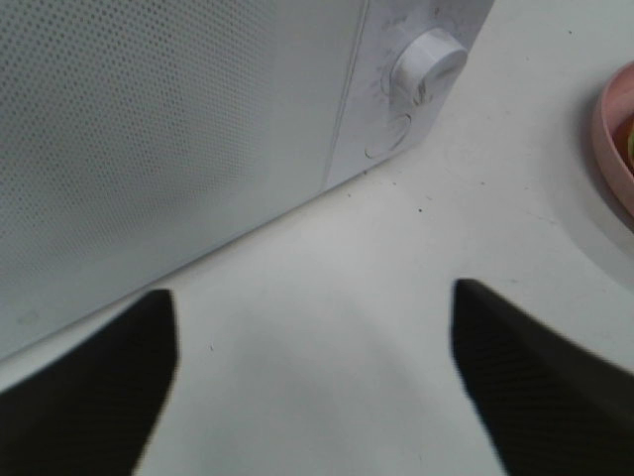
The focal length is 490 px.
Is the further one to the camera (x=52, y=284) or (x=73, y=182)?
(x=52, y=284)

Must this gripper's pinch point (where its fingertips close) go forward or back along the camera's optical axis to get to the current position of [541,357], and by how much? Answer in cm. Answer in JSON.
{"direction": "back", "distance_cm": 3.6}

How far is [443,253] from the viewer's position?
325 mm

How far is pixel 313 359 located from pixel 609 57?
0.405 metres

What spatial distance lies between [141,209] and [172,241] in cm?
4.2

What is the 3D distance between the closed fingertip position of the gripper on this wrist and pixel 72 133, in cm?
10.9

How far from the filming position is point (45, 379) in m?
0.079

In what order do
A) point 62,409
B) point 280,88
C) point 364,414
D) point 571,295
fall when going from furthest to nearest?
point 571,295 → point 364,414 → point 280,88 → point 62,409

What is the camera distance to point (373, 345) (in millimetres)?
285

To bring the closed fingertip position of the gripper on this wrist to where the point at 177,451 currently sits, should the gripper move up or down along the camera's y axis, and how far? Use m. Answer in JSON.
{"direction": "down", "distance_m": 0.085}

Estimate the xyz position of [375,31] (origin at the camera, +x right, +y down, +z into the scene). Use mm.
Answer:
(27, -82, 219)

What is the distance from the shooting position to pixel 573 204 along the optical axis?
360 millimetres

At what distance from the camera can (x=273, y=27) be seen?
0.594 feet

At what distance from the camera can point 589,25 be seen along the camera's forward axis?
0.487 metres

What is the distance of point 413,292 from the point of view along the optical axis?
30.7 cm

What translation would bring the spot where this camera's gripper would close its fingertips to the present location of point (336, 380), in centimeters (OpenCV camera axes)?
(1.2, 5.9, 15.0)

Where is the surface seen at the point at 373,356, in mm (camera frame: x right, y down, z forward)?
(34, 80, 282)

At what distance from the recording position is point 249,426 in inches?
9.99

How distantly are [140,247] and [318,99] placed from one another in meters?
0.114

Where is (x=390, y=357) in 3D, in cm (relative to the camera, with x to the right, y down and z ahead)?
(4.4, 8.1, 28.3)

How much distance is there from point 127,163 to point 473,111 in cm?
30.1

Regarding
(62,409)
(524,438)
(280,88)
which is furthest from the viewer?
(280,88)

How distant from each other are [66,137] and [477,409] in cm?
14.8

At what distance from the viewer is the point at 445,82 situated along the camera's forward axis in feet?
0.848

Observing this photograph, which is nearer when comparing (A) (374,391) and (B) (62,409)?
(B) (62,409)

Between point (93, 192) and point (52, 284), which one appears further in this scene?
point (52, 284)

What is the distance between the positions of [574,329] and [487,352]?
0.240 m
